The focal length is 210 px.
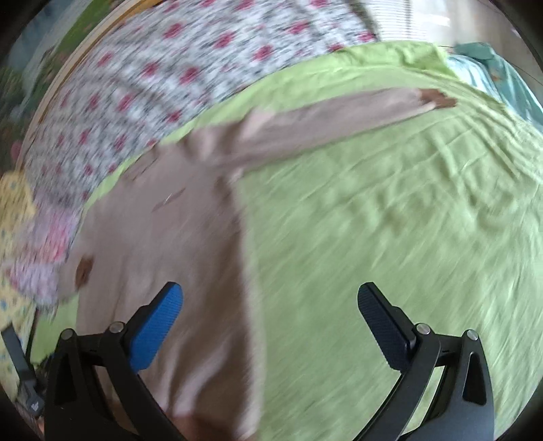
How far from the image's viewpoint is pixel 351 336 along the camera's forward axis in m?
0.129

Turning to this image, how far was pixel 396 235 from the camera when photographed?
152mm

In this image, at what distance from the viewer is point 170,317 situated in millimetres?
88

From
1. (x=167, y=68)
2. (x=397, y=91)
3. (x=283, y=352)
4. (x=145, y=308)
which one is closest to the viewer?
(x=145, y=308)

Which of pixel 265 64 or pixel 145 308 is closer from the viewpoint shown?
pixel 145 308

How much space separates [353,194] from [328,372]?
159 mm

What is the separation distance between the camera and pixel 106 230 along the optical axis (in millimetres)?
367

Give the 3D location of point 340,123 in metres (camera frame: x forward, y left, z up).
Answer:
(0.251, -0.097, 0.140)

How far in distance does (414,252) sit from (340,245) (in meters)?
0.065

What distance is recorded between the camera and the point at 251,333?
0.163 meters

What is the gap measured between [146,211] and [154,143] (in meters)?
0.194

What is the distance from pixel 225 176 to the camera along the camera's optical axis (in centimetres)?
30.1

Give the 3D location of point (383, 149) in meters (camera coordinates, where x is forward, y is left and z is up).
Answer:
(0.202, -0.130, 0.088)

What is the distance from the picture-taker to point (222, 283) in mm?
206

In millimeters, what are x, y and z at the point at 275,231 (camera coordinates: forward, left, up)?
(209, -6, -5)

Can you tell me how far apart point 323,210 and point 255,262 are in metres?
0.082

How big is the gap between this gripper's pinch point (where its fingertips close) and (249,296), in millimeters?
63

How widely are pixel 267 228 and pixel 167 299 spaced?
0.457ft

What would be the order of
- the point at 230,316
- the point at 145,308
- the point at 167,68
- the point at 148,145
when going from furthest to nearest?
the point at 148,145
the point at 167,68
the point at 230,316
the point at 145,308

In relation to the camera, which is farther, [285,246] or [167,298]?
[285,246]

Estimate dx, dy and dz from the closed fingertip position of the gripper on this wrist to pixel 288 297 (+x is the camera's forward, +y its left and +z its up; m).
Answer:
(0.037, -0.015, -0.022)

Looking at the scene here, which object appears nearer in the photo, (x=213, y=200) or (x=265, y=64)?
(x=213, y=200)

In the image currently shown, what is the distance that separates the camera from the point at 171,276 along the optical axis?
243mm

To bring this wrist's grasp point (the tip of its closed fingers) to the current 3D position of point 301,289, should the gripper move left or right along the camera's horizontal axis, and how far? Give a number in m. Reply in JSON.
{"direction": "right", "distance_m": 0.025}

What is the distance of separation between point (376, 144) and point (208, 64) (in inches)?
13.96

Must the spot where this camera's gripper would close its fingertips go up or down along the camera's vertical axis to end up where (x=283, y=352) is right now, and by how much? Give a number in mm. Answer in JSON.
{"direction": "down", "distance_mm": 62}

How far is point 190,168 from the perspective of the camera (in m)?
0.356
